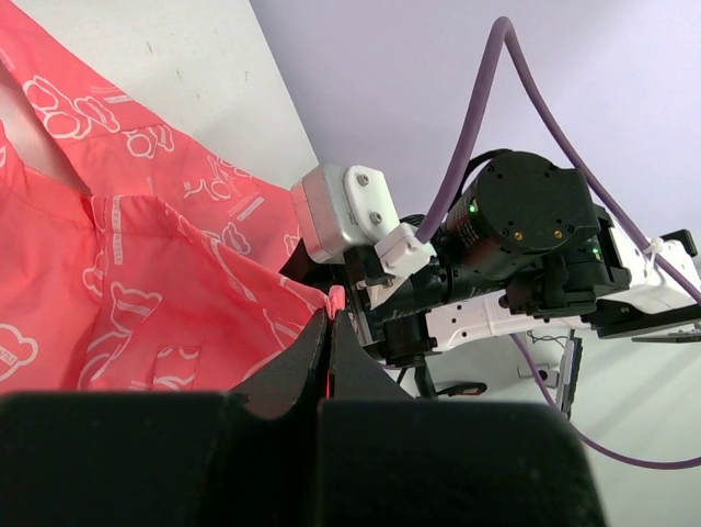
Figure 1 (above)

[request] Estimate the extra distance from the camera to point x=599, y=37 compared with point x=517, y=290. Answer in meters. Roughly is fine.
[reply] 0.30 meters
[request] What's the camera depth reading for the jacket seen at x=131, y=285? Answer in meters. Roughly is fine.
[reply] 0.27 meters
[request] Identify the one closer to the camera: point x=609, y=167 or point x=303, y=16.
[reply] Point x=303, y=16
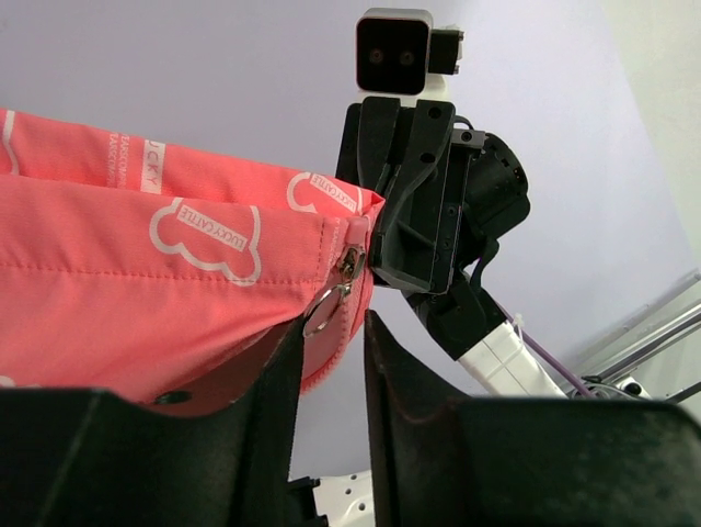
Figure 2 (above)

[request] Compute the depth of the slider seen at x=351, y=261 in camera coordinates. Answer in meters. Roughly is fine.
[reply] 0.15 meters
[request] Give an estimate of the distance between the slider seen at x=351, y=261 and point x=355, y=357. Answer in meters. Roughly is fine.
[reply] 0.60 meters
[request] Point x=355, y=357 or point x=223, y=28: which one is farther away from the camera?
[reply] Point x=355, y=357
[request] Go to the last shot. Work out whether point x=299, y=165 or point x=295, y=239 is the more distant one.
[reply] Point x=299, y=165
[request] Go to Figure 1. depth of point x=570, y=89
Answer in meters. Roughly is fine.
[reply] 0.65 meters
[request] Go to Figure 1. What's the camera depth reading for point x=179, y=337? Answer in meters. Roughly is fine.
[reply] 0.28 meters
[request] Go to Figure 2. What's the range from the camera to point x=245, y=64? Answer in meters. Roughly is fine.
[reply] 0.59 meters
